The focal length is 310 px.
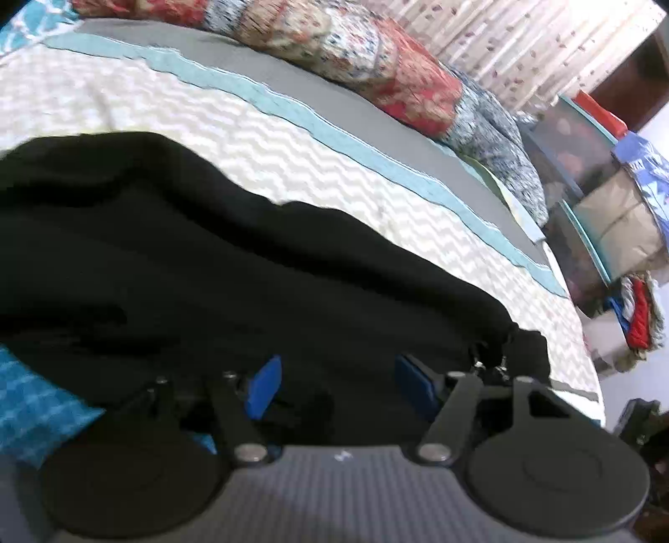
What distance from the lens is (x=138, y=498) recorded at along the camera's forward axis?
39 millimetres

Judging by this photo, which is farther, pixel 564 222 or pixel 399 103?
pixel 564 222

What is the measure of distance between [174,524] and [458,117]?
85.9 cm

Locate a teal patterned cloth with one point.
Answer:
(38, 417)

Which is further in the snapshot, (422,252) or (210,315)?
(422,252)

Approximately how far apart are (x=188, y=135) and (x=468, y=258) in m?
0.410

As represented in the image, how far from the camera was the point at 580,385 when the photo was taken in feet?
1.518

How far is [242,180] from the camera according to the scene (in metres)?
0.278

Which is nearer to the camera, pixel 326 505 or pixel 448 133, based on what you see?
pixel 326 505

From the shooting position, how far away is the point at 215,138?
283mm

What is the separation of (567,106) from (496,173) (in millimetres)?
739

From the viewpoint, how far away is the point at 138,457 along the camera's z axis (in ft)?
0.163

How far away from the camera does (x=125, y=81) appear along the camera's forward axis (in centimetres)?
24.8

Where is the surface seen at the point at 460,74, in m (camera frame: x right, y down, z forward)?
(0.402, -0.716, 0.814)

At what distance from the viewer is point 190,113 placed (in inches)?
11.17

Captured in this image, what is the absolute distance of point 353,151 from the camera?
44.4cm

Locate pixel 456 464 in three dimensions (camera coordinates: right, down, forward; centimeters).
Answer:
(2.4, 3.8, 5.6)

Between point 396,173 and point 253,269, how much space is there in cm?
34.9
